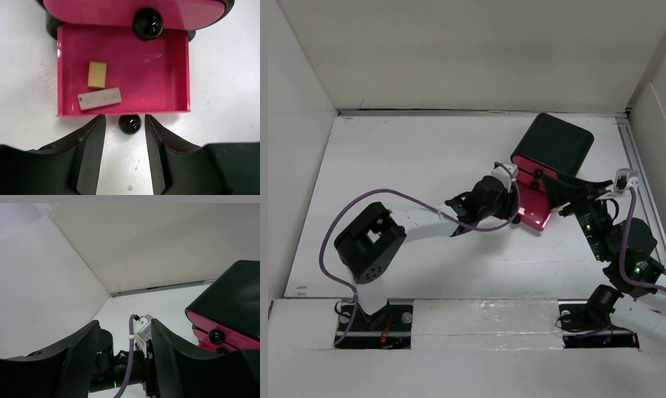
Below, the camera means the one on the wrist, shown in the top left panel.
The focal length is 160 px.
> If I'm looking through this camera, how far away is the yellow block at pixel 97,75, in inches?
Somewhere near 8.1 in.
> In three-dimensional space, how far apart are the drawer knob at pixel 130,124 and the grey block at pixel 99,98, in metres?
Best guess: 0.051 m.
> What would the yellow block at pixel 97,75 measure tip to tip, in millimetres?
It comes to about 34 mm.
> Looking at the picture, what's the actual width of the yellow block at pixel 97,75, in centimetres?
roughly 2.2 cm
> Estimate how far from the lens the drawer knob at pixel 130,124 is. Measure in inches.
7.9 in.
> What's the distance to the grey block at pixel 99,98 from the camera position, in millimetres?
It's about 205 mm away.
